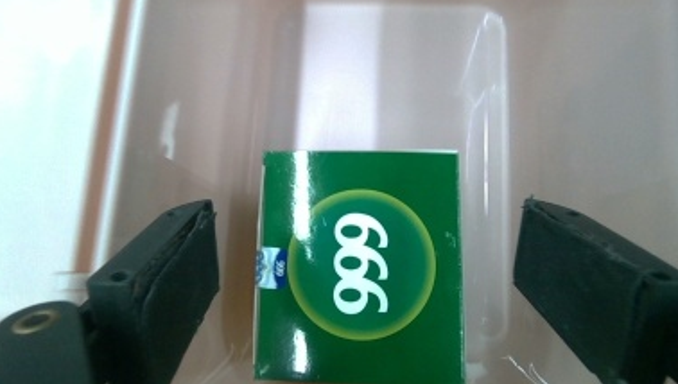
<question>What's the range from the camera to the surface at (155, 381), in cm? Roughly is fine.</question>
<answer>approx. 7 cm</answer>
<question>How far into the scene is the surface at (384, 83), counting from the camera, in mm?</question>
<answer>approx. 261 mm</answer>
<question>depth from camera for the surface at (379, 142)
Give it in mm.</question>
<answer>approx. 253 mm</answer>
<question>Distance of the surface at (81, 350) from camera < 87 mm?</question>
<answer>yes</answer>
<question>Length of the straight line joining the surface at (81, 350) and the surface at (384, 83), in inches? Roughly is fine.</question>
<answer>approx. 9 in</answer>
